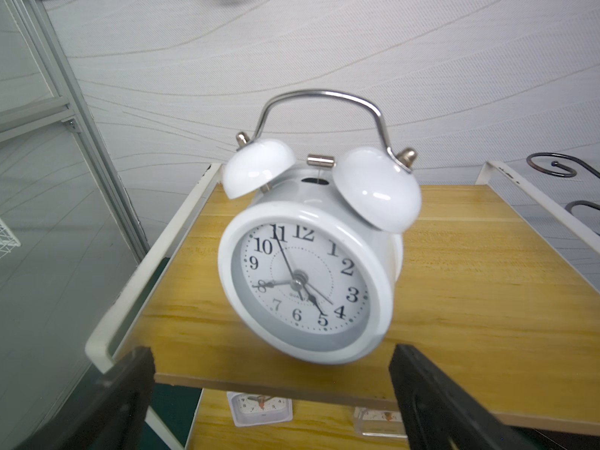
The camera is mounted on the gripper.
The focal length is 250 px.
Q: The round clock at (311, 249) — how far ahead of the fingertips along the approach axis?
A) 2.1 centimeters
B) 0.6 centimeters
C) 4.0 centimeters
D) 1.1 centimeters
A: A
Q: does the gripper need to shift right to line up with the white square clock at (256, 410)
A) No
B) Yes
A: A
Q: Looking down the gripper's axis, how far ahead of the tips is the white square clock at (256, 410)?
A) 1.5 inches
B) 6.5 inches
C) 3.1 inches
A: C
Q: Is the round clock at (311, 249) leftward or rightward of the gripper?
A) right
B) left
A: A
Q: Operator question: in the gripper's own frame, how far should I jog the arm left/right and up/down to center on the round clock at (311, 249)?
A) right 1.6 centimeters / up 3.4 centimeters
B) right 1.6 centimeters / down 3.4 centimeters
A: A
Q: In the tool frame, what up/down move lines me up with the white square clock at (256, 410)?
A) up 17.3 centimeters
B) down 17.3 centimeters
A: B
